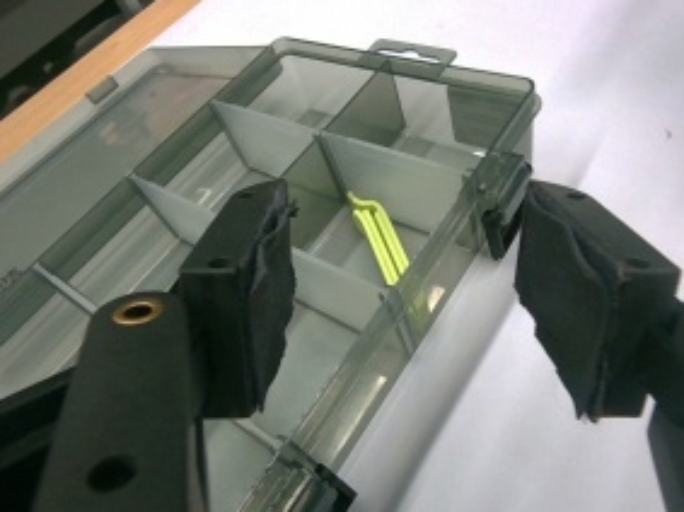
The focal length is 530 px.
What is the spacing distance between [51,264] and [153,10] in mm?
346

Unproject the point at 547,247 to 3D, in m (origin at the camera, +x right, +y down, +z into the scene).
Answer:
(0.038, -0.002, 0.095)

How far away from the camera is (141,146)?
0.300 metres

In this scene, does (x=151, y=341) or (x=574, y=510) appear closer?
(x=151, y=341)

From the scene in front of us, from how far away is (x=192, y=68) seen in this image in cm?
33.6

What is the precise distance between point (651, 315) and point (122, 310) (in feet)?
0.258

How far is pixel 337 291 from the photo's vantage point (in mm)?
168

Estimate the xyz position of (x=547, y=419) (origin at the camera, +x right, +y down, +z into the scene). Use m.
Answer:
(0.061, 0.049, 0.154)

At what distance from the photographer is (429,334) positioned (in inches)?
7.13

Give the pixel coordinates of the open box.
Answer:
(259,100)

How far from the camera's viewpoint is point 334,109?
0.858ft

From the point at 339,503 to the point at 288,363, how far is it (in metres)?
0.057

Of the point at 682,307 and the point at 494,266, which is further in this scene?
the point at 494,266

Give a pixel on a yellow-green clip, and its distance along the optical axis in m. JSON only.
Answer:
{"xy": [378, 242], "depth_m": 0.195}

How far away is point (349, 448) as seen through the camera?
159 millimetres

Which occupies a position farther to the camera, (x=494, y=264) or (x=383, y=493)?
(x=494, y=264)

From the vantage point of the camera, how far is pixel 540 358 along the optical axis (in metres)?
0.165

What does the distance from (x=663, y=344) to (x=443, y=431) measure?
97 mm

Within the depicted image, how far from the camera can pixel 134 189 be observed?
0.712 ft
